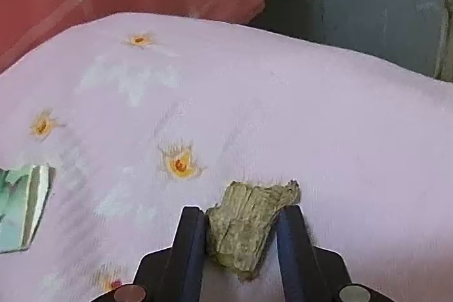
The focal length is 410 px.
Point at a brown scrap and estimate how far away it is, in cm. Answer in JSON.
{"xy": [249, 222], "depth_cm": 11.7}
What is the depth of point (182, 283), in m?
0.08
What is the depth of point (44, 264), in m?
0.12
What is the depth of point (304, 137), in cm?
13.6
